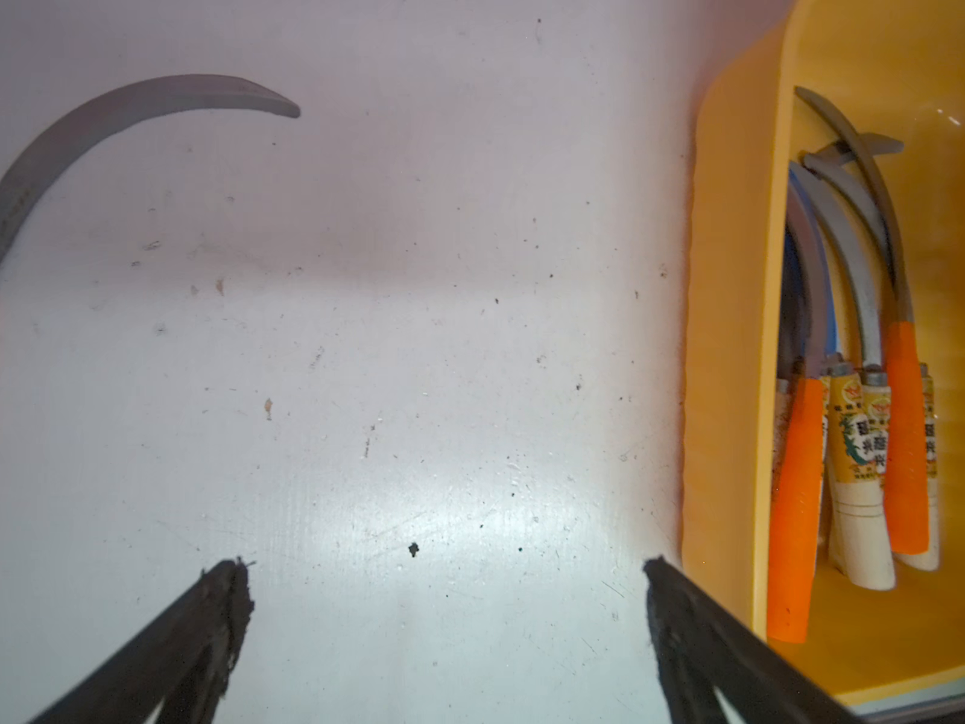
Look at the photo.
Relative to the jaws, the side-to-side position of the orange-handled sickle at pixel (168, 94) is 12.9 centimeters left.
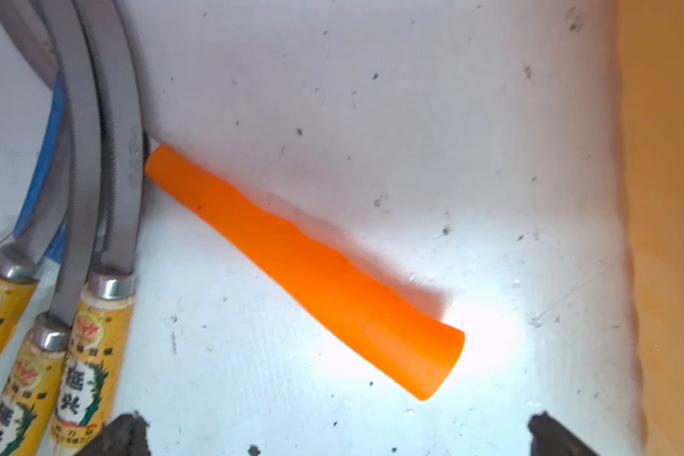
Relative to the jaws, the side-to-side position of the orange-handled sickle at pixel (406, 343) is 3.1 centimeters right.
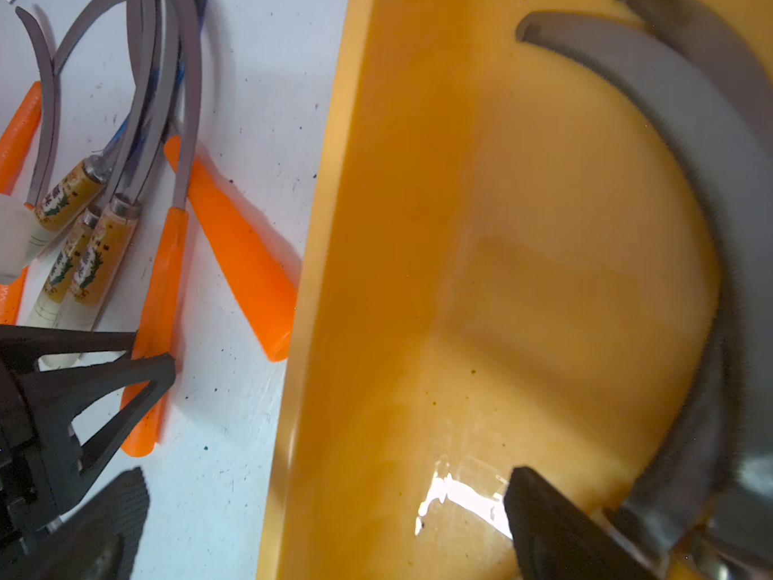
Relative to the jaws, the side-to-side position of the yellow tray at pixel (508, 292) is 6.4 centimeters right.
